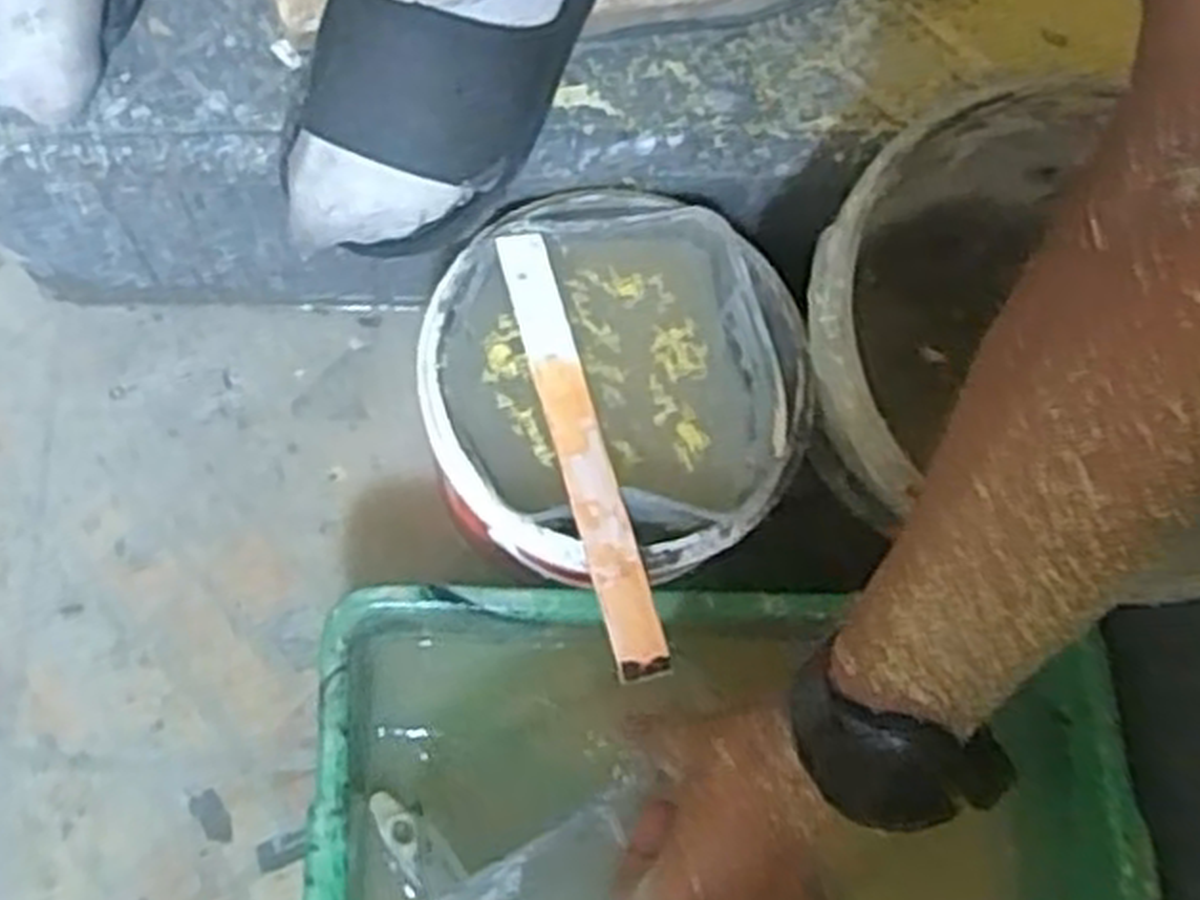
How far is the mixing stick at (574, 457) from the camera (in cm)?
51.6
